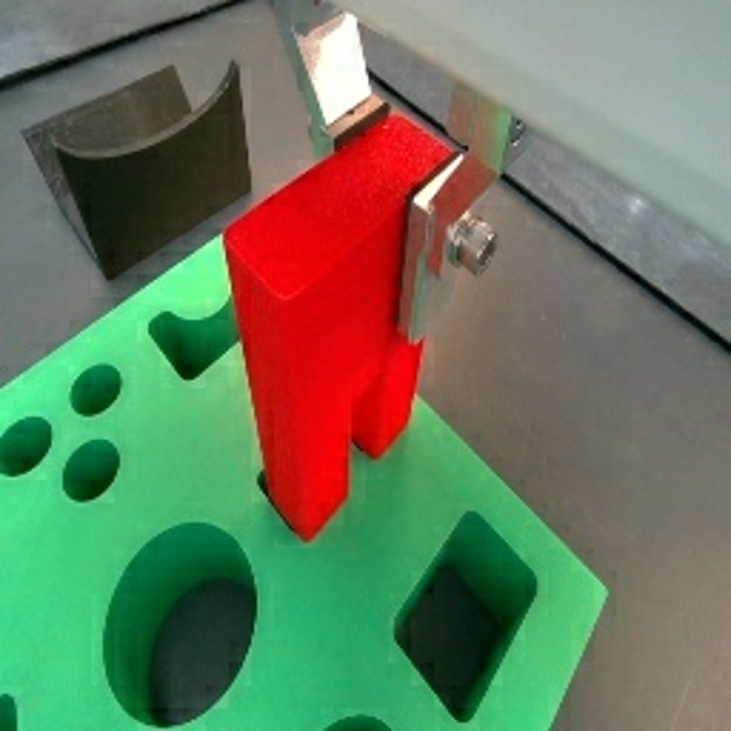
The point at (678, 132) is one hundred ninety millimetres above the tabletop.
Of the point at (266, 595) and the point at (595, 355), the point at (266, 595) is higher.
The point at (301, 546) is fifty millimetres above the tabletop.
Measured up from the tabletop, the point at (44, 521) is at fifty-one millimetres.
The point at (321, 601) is fifty-one millimetres above the tabletop.
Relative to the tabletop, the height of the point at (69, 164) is sixty-six millimetres.
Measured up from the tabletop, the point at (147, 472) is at fifty millimetres.
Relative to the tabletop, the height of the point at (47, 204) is zero millimetres.
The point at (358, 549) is fifty-one millimetres above the tabletop.
